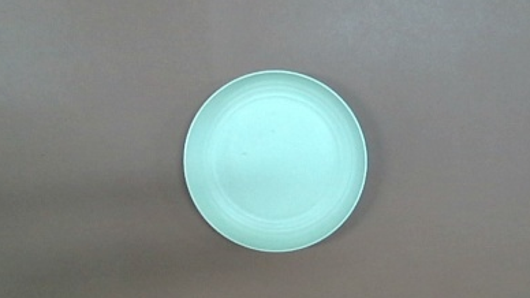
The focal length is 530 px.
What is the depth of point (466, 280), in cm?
68.1
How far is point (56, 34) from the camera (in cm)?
64.9
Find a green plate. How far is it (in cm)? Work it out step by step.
Location: (276, 146)
Opposite edges: (185, 161), (366, 161)
Apparent size = 366 − 185 = 181 px
Physical size ≈ 22.2 cm
Depth = focal length × physical size / apparent size = 530 × 22.2 / 181 = 65.0 cm
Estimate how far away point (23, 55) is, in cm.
65.4
